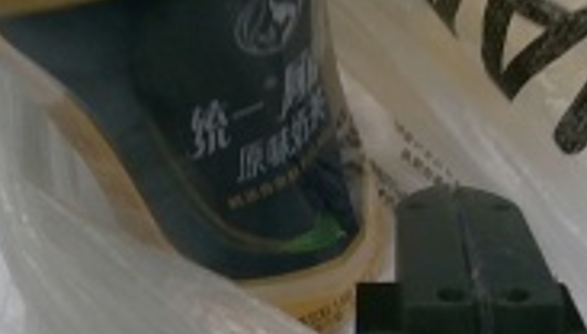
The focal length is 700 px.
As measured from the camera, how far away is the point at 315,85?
12.2 cm

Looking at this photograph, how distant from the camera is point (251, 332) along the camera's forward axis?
144mm

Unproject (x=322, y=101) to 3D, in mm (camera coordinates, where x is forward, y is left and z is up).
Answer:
(127, -6, 12)

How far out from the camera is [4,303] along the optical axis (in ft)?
0.651

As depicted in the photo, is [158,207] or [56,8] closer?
[56,8]

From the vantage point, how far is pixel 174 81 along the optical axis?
0.102 m

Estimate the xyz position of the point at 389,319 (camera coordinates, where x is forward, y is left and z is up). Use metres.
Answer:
(0.085, -0.012, -0.019)

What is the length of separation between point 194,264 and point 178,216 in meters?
0.010

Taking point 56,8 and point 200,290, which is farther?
point 200,290

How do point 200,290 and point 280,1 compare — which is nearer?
point 280,1

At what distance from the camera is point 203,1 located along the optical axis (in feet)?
0.306

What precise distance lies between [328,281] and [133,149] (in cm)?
5.5

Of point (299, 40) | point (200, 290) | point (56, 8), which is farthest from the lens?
point (200, 290)

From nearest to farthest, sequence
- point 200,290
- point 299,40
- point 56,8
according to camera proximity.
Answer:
point 56,8, point 299,40, point 200,290

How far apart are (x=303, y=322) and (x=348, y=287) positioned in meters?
0.013

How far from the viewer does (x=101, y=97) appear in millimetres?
103

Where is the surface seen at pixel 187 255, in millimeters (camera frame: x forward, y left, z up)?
(141, 20, -18)

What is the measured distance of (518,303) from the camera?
0.077 m

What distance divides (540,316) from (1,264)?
170 millimetres

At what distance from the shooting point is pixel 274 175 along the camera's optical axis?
127mm

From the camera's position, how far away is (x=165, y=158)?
0.381 feet

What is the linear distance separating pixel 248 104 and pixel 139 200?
3.0 cm
